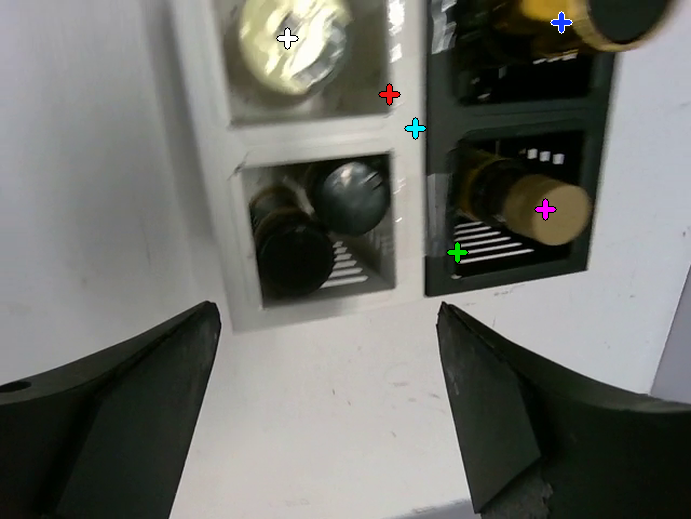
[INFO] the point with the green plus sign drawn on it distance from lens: 25 cm
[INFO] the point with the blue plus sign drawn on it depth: 15 cm
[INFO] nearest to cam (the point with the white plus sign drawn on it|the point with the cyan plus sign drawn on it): The point with the white plus sign drawn on it
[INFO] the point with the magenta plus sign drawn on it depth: 18 cm
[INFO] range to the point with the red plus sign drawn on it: 20 cm
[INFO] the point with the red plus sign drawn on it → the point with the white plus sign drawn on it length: 5 cm
